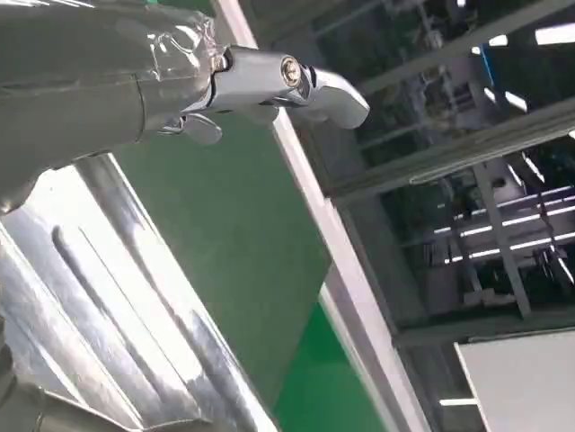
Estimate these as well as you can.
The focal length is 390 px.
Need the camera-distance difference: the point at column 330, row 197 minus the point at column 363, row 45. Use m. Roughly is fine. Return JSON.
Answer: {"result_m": 0.4}
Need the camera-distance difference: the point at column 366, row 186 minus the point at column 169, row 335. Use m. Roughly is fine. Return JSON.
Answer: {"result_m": 2.4}
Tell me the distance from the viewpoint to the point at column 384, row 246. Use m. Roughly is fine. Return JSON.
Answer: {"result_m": 2.9}
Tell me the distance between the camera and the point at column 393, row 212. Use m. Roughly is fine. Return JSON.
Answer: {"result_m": 2.8}
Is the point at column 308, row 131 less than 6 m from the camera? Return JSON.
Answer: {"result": true}
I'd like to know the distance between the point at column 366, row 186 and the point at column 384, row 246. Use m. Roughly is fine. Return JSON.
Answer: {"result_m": 0.5}
